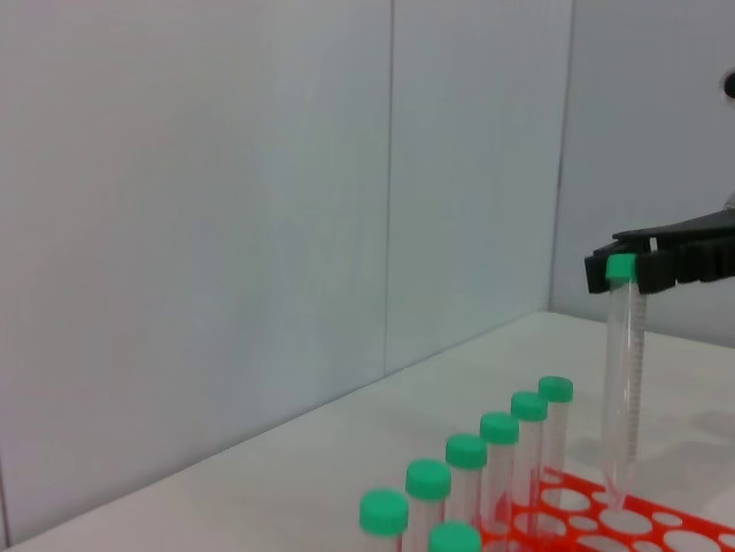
Range to pixel column 86, row 533? Answer in a sentence.
Answer: The distance between the camera and pixel column 86, row 533 comes out to 47.7 centimeters.
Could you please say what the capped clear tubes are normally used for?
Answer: Holding liquid or lab samples
Find the distance between pixel column 534, row 331 and the tube at column 621, row 390. Answer in a sentence.
Answer: The distance from pixel column 534, row 331 to the tube at column 621, row 390 is 51.3 centimeters.
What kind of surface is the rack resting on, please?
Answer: A plain white tabletop
Range to the tube at column 621, row 390? Answer in a sentence.
Answer: The camera sees the tube at column 621, row 390 at a depth of 41.9 centimeters.
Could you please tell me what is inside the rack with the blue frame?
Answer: The rack is actually red, and it holds several clear tubes with caps.
